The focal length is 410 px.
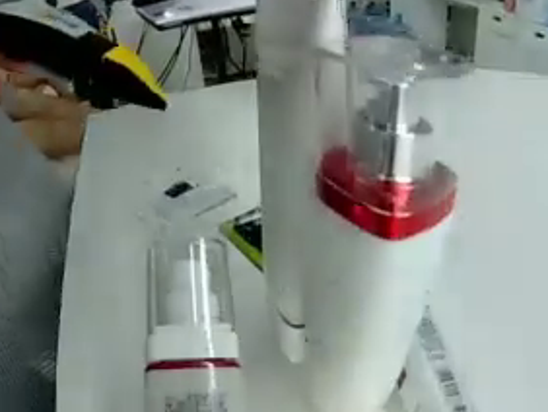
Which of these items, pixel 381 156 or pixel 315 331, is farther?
pixel 315 331

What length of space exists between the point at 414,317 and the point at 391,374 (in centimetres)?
3.4

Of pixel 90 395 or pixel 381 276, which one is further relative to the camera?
pixel 90 395

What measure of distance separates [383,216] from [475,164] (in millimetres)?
351

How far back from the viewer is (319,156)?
13.4 centimetres

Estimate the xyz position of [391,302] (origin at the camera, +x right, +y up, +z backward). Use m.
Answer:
(0.039, -0.030, -0.127)

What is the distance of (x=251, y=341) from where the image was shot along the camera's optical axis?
0.224 m

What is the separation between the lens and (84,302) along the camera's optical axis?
252 mm

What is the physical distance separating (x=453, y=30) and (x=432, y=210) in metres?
3.863

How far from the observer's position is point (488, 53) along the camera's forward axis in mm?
2585

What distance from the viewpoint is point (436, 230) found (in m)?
0.118

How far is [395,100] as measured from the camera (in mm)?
101

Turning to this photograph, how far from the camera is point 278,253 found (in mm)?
178

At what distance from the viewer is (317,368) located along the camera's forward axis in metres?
0.163

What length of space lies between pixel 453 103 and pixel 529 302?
1.274ft

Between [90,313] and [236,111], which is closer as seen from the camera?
[90,313]

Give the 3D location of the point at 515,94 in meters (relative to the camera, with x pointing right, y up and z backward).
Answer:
(0.443, 0.225, -0.638)
